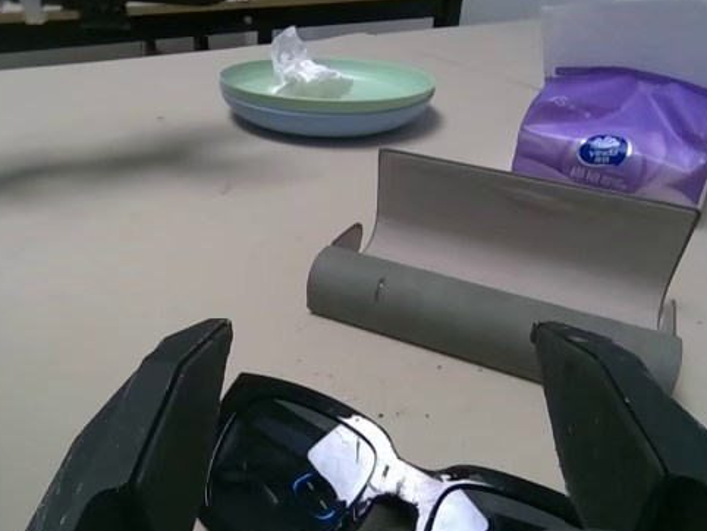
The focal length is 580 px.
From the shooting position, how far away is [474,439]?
203 millimetres

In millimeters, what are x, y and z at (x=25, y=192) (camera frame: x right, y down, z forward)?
(-205, -46, 351)

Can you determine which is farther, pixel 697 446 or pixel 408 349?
pixel 408 349

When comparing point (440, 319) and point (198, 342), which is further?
point (440, 319)

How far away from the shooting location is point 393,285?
24.3cm

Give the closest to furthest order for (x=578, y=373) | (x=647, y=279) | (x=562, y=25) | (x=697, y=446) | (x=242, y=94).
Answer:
(x=697, y=446) < (x=578, y=373) < (x=647, y=279) < (x=562, y=25) < (x=242, y=94)

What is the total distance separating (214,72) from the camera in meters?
0.638

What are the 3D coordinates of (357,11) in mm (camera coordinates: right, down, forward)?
(8, -577, 1329)

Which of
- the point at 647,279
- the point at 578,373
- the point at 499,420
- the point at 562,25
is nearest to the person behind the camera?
the point at 578,373

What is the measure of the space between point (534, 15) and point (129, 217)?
177.1 cm

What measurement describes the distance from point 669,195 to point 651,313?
0.357ft

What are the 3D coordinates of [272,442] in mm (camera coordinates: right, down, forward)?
(-25, 55, 176)

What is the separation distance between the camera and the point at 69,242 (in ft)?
0.992

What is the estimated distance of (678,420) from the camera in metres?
0.085

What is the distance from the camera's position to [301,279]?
285 millimetres

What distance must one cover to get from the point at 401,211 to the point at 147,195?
162 millimetres

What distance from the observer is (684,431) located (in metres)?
0.082

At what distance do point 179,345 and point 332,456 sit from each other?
0.082 m

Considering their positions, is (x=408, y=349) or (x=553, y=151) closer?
(x=408, y=349)

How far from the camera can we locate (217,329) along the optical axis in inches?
4.47

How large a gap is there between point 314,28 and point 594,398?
1.420 metres

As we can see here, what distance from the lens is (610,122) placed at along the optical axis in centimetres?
36.7

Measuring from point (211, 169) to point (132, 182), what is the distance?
0.055 m
